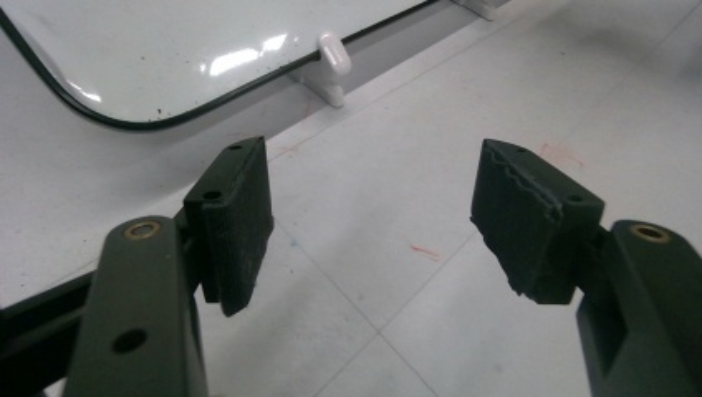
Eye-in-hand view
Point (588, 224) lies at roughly 77 mm from the camera.
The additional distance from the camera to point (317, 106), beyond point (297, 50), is 29 mm.
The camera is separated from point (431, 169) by 190 mm.
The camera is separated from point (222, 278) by 82 mm.
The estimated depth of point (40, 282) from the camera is 131 mm.
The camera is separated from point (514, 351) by 142 mm.
